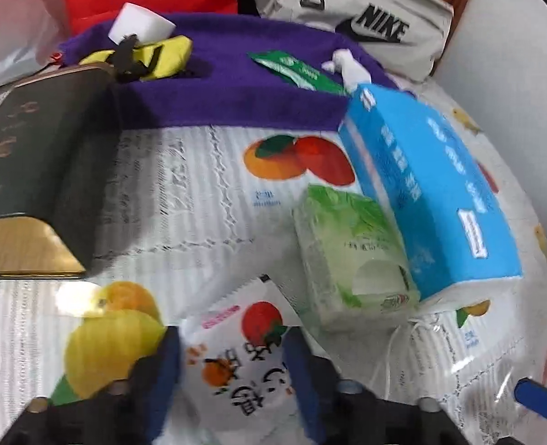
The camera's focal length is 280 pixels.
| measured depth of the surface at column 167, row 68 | 0.187m |
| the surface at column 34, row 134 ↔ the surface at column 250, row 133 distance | 0.149m |
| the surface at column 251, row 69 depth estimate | 0.262m |
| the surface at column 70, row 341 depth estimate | 0.101m |
